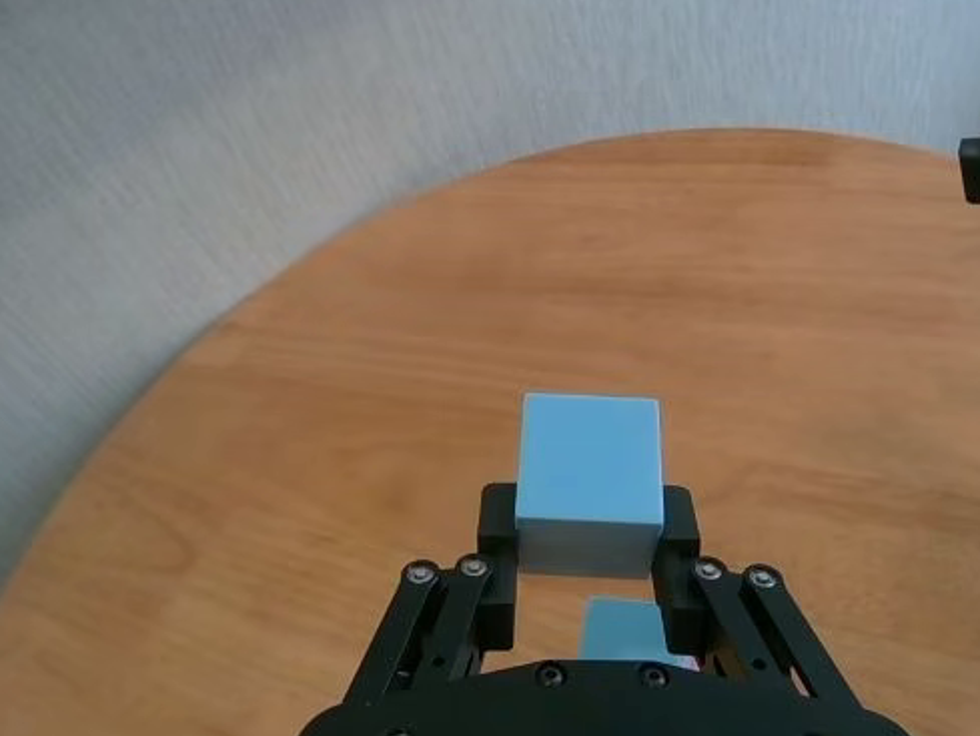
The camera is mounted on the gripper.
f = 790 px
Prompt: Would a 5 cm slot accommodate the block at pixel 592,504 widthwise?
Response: Yep

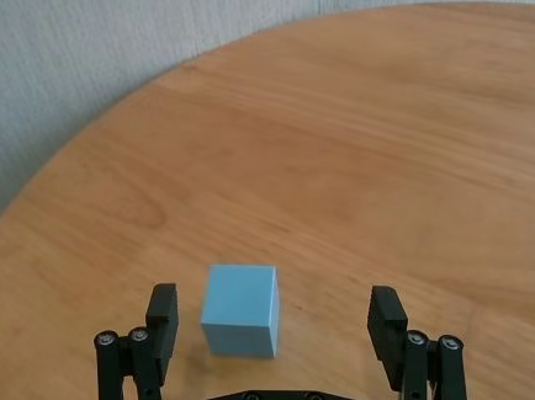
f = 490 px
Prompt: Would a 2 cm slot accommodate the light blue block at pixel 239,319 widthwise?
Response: Nope

